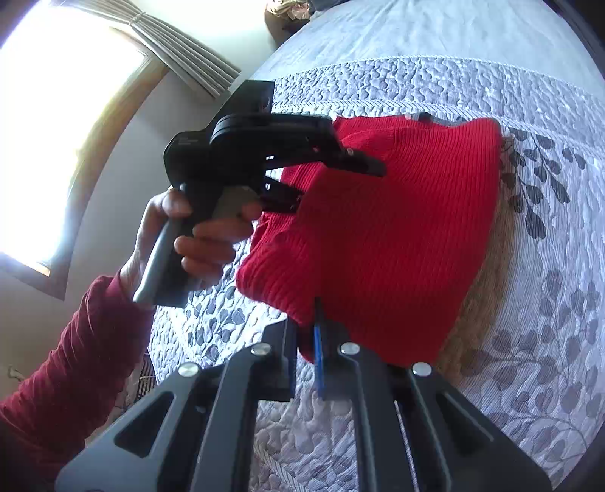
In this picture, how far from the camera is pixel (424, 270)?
15.3 centimetres

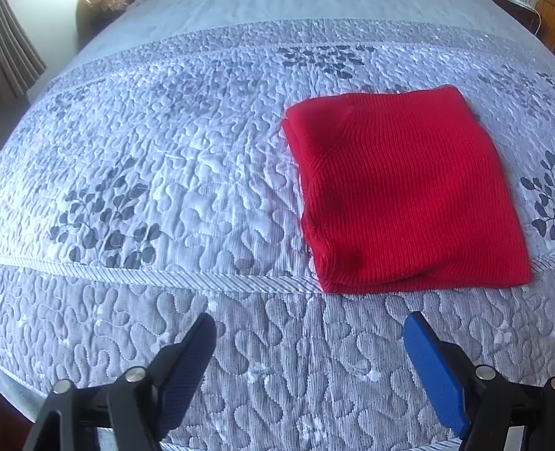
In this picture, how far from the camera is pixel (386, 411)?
17.4 centimetres

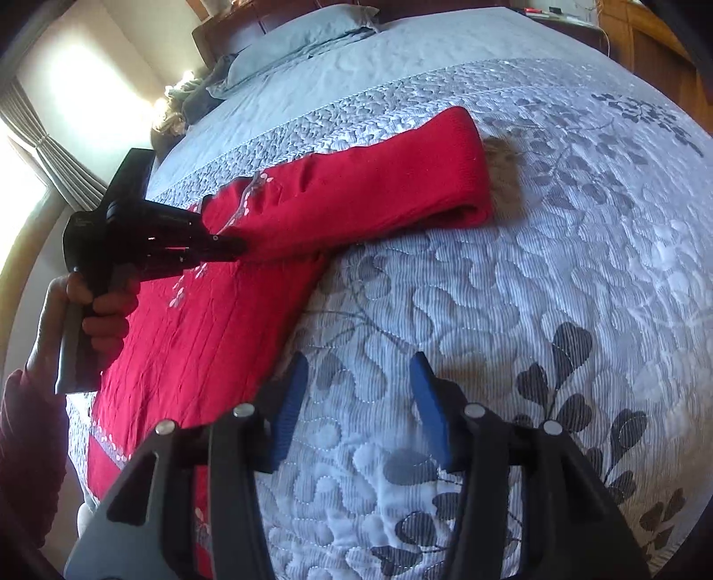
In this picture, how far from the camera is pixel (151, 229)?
19.3 centimetres

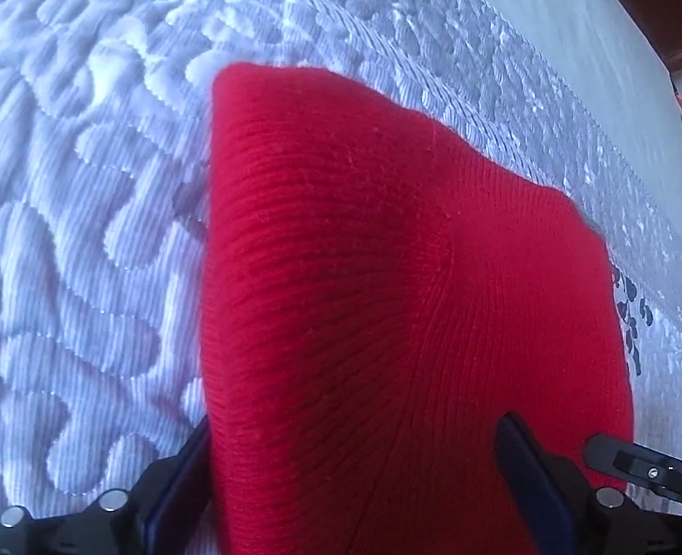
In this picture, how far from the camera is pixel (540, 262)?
18.9 centimetres

